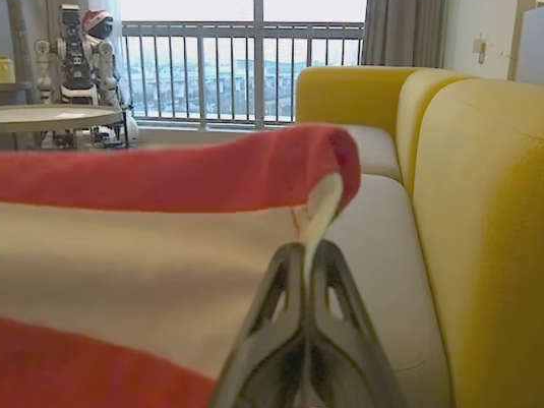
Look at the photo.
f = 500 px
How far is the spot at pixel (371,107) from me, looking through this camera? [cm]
285.1

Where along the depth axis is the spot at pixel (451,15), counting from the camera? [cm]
309.5

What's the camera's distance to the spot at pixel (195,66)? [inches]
166.3

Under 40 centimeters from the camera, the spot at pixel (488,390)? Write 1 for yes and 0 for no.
0

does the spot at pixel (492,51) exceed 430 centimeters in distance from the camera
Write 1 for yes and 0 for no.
0

